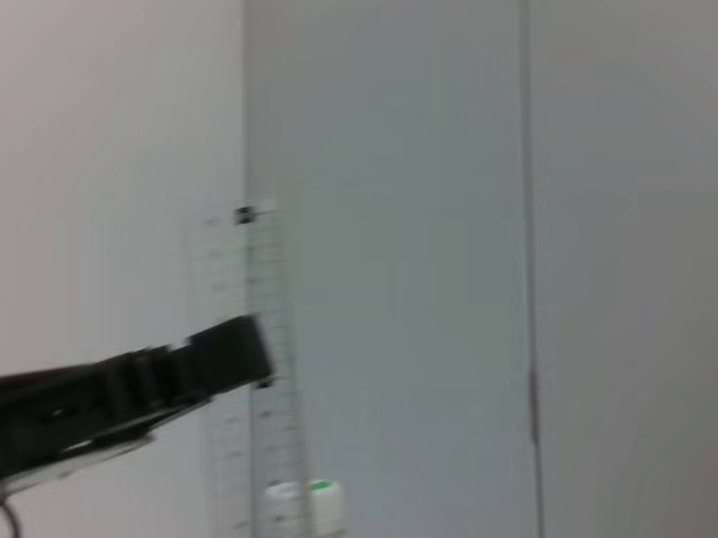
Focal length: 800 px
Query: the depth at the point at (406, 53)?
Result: 25.7 inches.
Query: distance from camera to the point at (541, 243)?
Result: 21.2 inches.
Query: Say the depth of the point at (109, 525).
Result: 30.2 inches.
